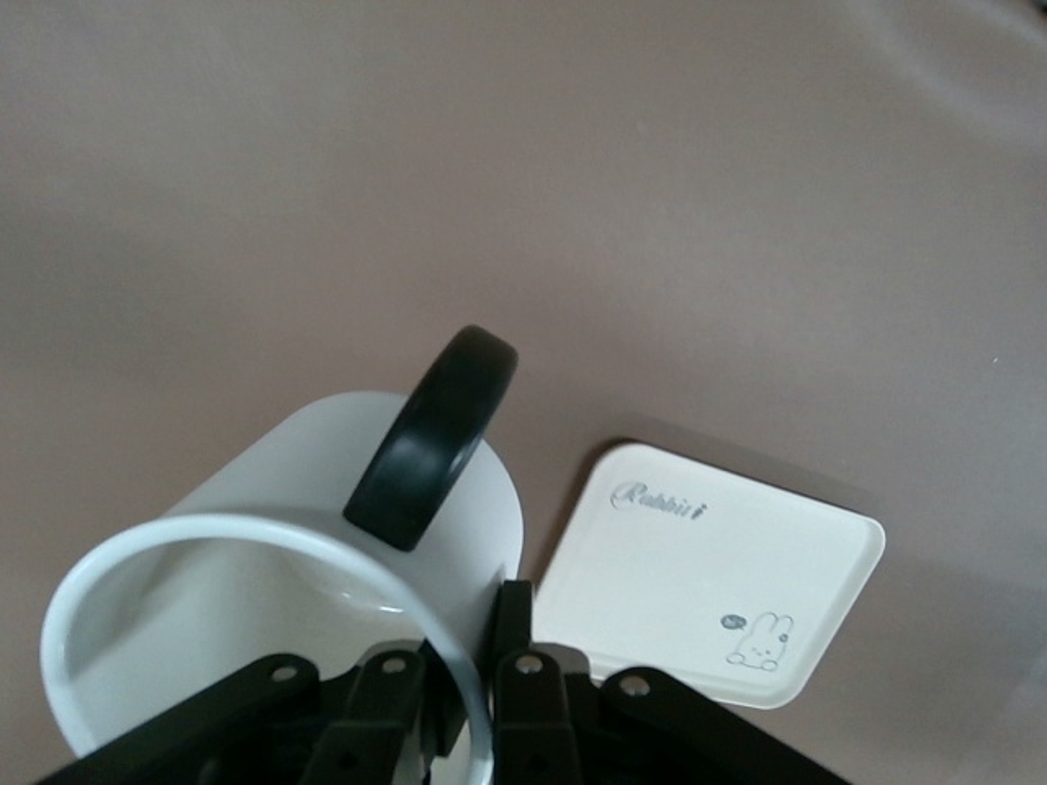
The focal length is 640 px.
1. If the picture were mirrored top-to-bottom, would the black handle then sit nearer the bottom edge than the cup?
yes
2. Were the cup swapped with the black handle, would the cup move toward the left side of the frame?
no
3. Suppose I rotate this shot 90° counterclockwise to make it portrait. Will the black handle sit higher or lower in the frame than the cup?
higher
